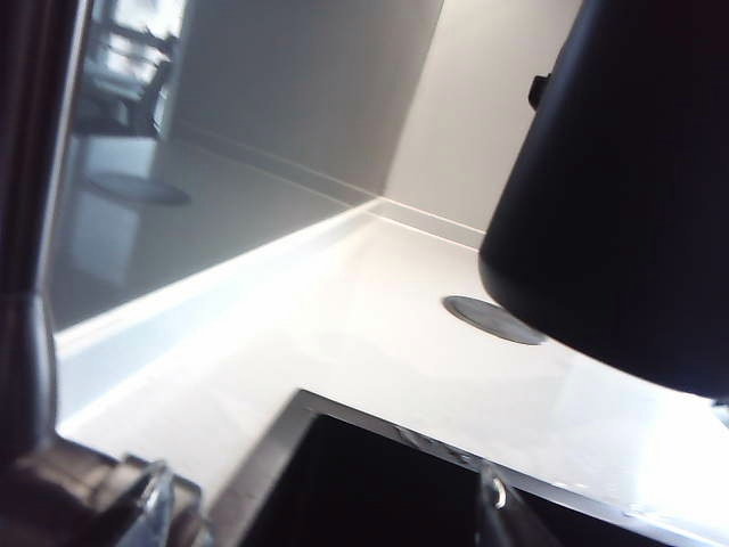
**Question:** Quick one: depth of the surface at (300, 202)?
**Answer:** The distance between the lens and the surface at (300, 202) is 723 mm.

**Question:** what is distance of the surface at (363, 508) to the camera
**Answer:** The surface at (363, 508) has a depth from the camera of 406 mm.

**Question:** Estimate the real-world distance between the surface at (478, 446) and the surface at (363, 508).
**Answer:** A string stretched from the surface at (478, 446) to the surface at (363, 508) would measure 107 mm.

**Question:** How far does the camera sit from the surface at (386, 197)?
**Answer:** Relative to the camera, the surface at (386, 197) sits at a depth of 1419 mm.

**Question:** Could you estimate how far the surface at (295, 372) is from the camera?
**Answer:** The surface at (295, 372) has a depth from the camera of 457 mm.

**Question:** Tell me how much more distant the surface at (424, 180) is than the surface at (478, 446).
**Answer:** Subtracting the depth of the surface at (478, 446) from that of the surface at (424, 180) gives 952 mm.

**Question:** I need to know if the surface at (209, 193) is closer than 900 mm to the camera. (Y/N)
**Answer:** Y

